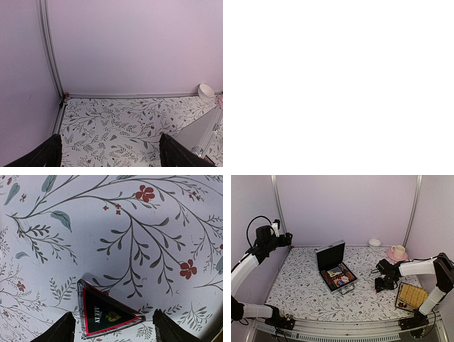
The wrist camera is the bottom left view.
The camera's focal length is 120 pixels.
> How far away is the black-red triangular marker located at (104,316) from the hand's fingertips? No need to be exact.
About 1 cm.
